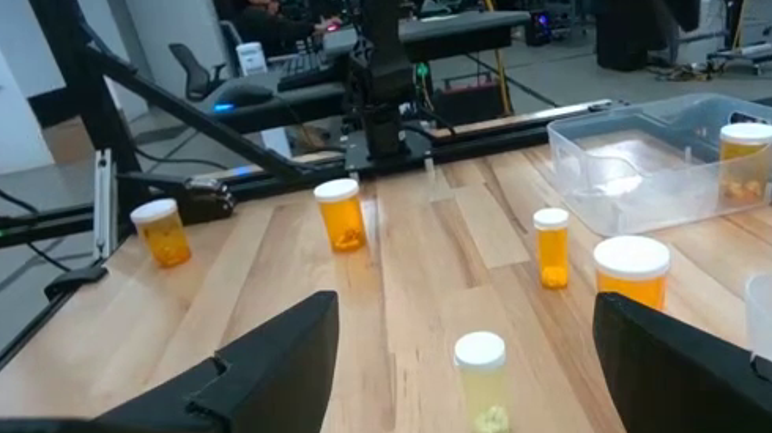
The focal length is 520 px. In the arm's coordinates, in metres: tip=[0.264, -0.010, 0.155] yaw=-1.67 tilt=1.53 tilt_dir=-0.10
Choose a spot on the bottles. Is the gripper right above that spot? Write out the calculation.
Bottles: at (344, 213)
Where the gripper would land: below the image
Gap right in the image ≈ -0.117 m
Gap up in the image ≈ 0.399 m
Image right, in the arm's axes = (cos(yaw), sin(yaw)) = (cos(-1.67), sin(-1.67)) = (-0.099, -0.995)
Image up, in the arm's axes = (-sin(yaw), cos(yaw)) = (0.995, -0.099)
Move = gap right × image right + gap up × image up = -0.117 × (-0.099, -0.995) + 0.399 × (0.995, -0.099) = (0.409, 0.077) m
New position = tip + move = (0.264, -0.010) + (0.409, 0.077) = (0.673, 0.067) m
Length of the move = √(0.409² + 0.077²) = 0.416 m
Lined up (within 0.02 m)? 0.416 ≥ 0.02, so no
